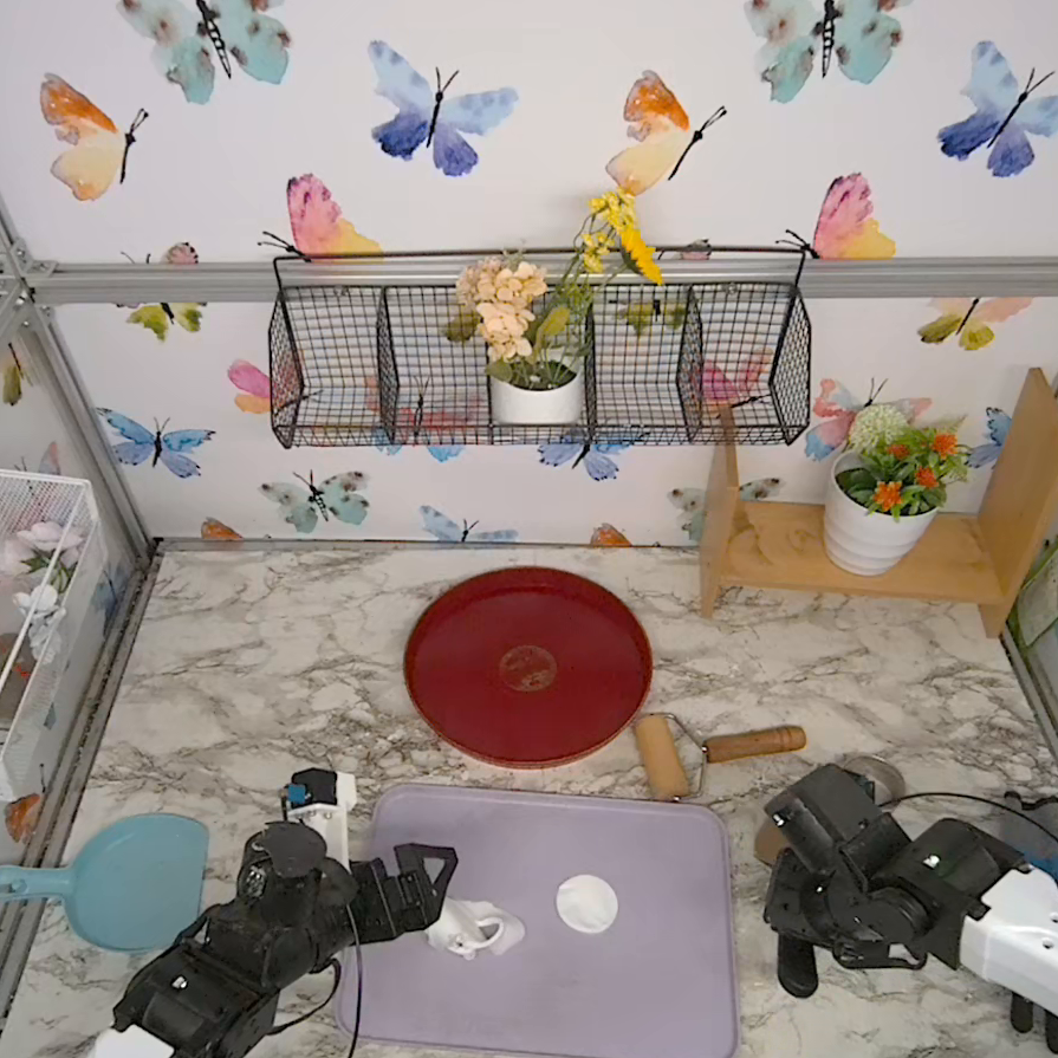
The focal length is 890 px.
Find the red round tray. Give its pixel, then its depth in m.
(524, 666), 1.105 m
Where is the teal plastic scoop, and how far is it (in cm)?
(128, 883), 92.1 cm
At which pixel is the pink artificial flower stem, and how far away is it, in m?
(49, 546), 0.772 m
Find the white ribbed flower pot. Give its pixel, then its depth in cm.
(859, 542), 105.9 cm
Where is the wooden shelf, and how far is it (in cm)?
(780, 550), 113.0 cm
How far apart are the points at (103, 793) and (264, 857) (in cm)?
48.1
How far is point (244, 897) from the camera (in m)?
0.601
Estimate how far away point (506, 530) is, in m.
1.251
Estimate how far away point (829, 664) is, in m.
1.109
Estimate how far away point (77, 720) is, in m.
1.112
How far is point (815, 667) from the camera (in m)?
1.105
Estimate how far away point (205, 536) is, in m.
1.264
